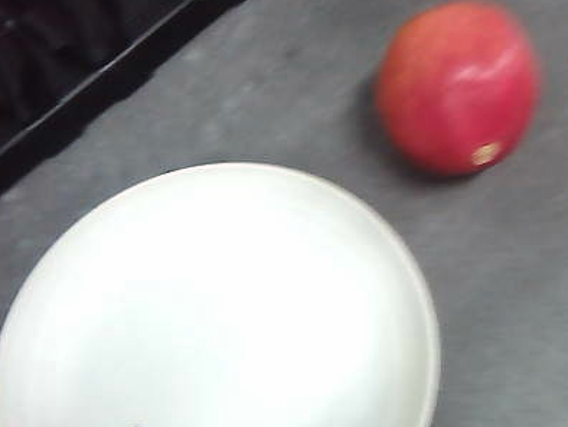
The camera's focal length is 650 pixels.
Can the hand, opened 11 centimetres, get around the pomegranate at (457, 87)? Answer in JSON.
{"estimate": true}
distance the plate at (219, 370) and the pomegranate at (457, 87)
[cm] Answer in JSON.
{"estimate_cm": 17.7}
